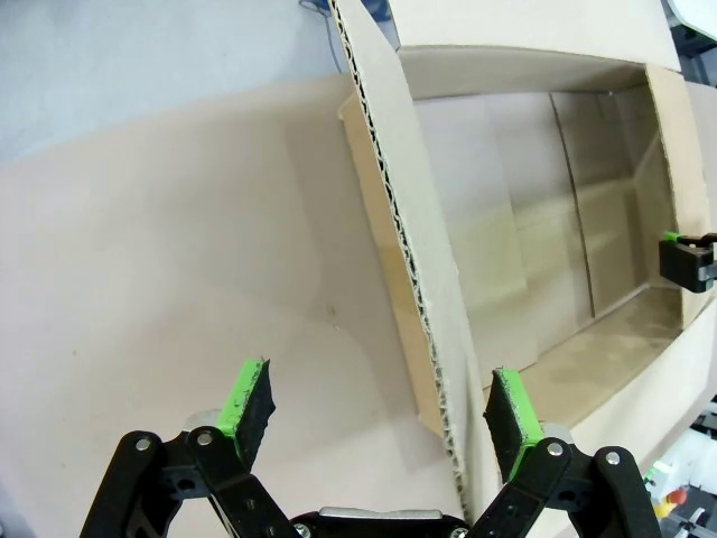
Question: How far into the scene is the spot at pixel (x=294, y=205), counting from the camera in centimetres? Round it.
Answer: 28

Question: So how much further back is the spot at pixel (x=471, y=87) than the spot at pixel (x=74, y=325), then in centimetres? Round it.
Answer: 5

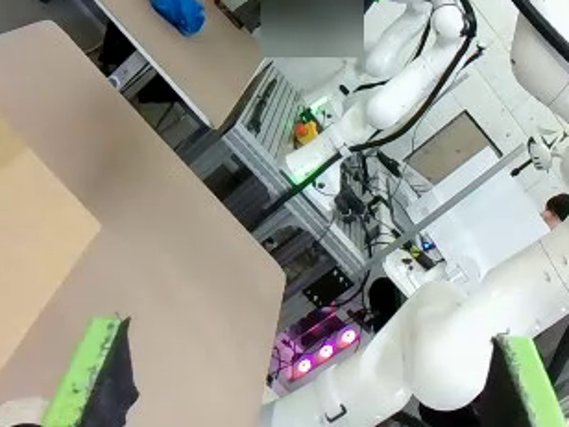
Question: How far into the scene is the spot at pixel (x=30, y=200), counting from the camera in centimetres? Round it.
Answer: 56

